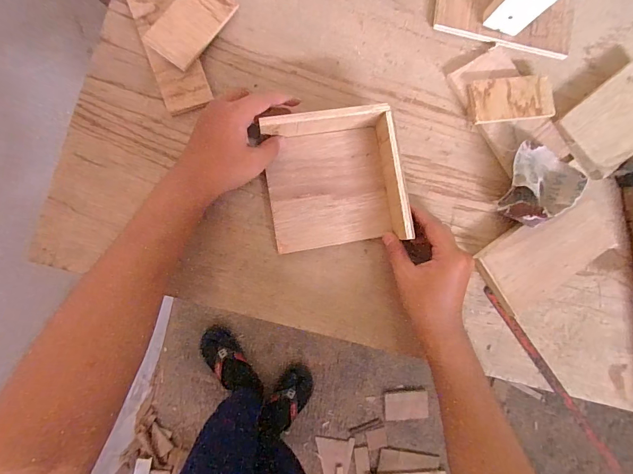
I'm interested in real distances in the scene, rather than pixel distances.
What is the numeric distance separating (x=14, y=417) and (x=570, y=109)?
2.002ft

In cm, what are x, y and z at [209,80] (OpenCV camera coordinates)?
(-11.6, -17.0, 38.3)

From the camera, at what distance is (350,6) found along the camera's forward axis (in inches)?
16.18

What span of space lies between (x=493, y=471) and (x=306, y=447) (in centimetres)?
90.5

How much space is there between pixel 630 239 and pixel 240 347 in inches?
37.25

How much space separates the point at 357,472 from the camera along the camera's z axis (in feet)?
3.64

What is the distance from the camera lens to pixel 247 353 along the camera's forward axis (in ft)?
3.50

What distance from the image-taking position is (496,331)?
16.27 inches

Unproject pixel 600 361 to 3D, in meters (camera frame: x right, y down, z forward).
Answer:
(0.347, 0.152, 0.431)

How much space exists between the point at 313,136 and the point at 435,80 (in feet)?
0.55

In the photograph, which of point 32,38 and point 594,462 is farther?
point 594,462

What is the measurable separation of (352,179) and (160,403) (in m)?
0.98

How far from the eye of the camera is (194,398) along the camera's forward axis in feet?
3.49

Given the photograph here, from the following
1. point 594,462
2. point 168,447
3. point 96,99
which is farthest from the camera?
point 594,462

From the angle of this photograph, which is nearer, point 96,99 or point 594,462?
point 96,99

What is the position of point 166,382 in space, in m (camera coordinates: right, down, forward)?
(-0.443, 0.431, 1.044)

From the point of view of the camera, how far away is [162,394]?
3.399ft

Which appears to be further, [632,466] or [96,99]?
[632,466]

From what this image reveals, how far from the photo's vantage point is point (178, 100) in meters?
0.38

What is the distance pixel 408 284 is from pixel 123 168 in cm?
31.9

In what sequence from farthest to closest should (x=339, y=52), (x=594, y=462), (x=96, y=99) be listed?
(x=594, y=462) > (x=339, y=52) > (x=96, y=99)

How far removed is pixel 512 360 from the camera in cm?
41.8

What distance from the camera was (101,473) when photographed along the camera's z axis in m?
0.93
